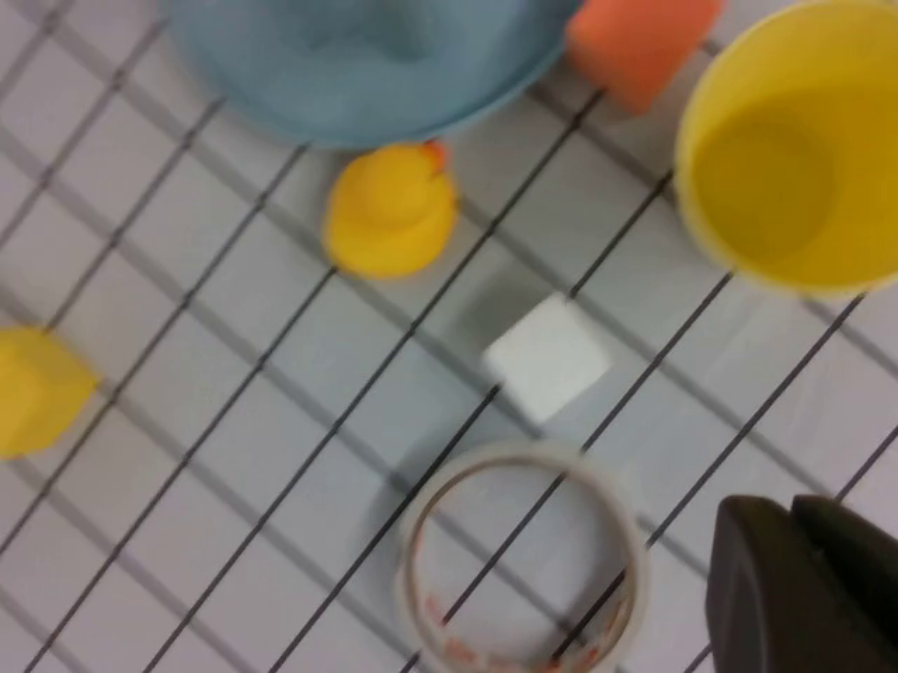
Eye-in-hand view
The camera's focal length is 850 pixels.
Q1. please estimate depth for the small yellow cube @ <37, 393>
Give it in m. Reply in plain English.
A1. Looking through the camera, the small yellow cube @ <37, 393> is about 0.323 m away.

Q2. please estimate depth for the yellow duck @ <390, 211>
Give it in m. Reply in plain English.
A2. Looking through the camera, the yellow duck @ <390, 211> is about 0.306 m away.

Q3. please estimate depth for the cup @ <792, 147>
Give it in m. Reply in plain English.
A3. Looking through the camera, the cup @ <792, 147> is about 0.311 m away.

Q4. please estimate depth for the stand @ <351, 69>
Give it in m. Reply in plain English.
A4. Looking through the camera, the stand @ <351, 69> is about 0.340 m away.

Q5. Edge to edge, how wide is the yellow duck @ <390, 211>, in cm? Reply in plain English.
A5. Measured across, the yellow duck @ <390, 211> comes to 5.0 cm.

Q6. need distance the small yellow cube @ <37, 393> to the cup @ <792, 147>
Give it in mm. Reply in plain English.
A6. The direct distance between the small yellow cube @ <37, 393> and the cup @ <792, 147> works out to 293 mm.

